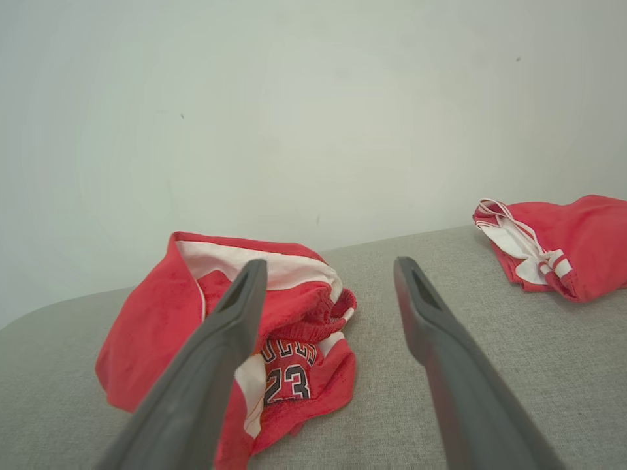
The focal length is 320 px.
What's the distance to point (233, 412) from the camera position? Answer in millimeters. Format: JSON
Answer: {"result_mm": 172}
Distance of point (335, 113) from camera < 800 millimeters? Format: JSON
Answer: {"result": true}
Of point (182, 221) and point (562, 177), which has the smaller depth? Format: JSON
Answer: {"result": "point (562, 177)"}
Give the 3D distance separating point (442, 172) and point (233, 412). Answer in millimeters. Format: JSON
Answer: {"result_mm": 514}
